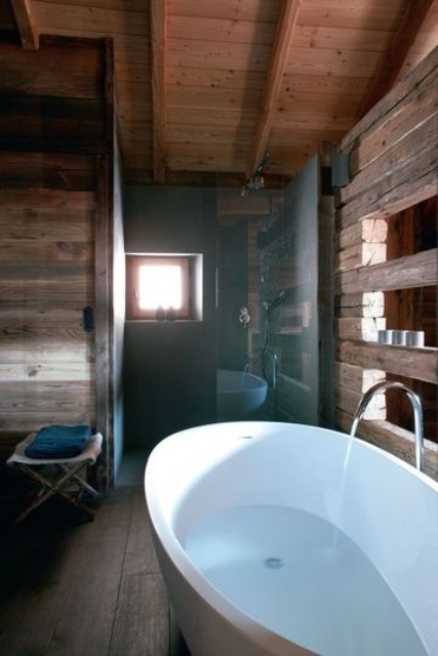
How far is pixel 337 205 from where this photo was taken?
280 centimetres

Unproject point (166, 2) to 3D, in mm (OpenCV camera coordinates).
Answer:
(-323, -2013, 2590)

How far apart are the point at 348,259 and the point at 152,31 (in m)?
1.85

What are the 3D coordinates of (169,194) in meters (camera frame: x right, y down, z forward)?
(-0.45, -1.22, 3.81)

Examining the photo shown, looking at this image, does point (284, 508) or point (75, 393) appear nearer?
point (284, 508)

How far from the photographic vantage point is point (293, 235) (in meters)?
3.27

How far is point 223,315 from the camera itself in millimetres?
3719

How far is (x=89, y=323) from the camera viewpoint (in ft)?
9.09

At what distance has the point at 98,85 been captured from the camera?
2791 millimetres

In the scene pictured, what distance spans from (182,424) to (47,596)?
7.08 feet

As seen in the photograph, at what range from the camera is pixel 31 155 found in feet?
9.02

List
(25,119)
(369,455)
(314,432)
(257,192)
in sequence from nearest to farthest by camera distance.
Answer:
(369,455) < (314,432) < (25,119) < (257,192)

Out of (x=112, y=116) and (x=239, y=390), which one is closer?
(x=112, y=116)

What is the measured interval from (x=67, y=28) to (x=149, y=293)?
6.70 ft

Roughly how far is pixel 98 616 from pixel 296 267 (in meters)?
2.51

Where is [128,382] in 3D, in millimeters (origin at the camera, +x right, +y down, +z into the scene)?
(-820, 499, 3809)

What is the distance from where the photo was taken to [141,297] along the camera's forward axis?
12.8ft

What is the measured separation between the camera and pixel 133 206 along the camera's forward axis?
3779mm

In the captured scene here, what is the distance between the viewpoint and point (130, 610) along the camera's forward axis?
167cm

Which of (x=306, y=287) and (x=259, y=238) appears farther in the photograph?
(x=259, y=238)

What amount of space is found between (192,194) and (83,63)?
1348 millimetres

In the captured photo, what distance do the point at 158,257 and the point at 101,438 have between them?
1.86m

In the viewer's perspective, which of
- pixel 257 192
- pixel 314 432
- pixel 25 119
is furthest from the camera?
pixel 257 192
